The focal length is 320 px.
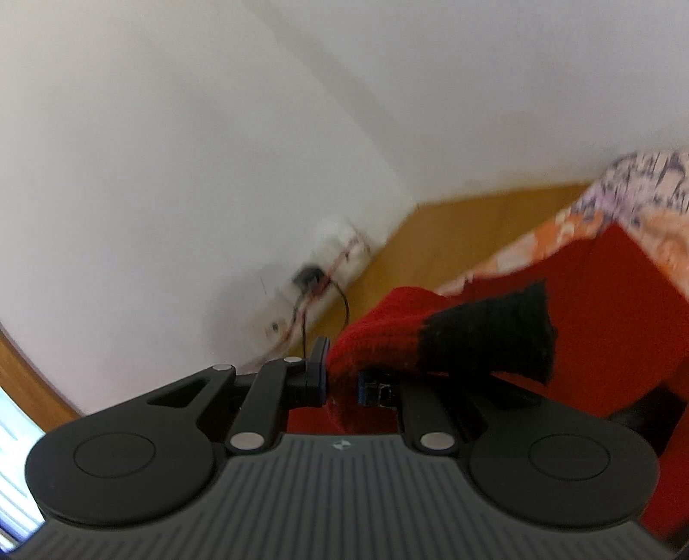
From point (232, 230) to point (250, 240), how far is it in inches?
1.40

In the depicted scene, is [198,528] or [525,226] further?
[525,226]

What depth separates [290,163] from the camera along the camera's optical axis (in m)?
0.544

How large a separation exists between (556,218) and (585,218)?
40mm

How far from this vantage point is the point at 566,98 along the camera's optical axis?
25.6cm

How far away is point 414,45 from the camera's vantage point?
339mm

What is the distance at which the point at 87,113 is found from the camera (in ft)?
1.188

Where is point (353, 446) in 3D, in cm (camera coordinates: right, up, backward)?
(0.2, -3.3, -5.5)

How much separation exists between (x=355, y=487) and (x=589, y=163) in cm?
42.0

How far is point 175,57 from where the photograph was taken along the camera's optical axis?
0.420m

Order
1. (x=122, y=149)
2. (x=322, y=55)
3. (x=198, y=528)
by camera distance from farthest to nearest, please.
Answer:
(x=322, y=55) > (x=122, y=149) > (x=198, y=528)

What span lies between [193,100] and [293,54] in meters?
0.196

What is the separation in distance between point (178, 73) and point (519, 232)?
58.9cm

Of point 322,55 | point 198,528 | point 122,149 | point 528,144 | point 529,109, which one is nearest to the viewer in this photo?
point 198,528

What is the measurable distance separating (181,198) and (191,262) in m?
0.106

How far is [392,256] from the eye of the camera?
0.550 metres

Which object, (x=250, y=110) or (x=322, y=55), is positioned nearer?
(x=322, y=55)

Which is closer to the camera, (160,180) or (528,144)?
(528,144)

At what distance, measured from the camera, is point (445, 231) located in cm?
48.7

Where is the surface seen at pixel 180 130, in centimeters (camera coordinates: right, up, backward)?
(-27.1, 23.1, -45.1)

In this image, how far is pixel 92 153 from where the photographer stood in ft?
1.248

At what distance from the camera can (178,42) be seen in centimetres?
41.6

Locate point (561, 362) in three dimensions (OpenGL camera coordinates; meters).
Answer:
(0.162, -0.068, -0.195)
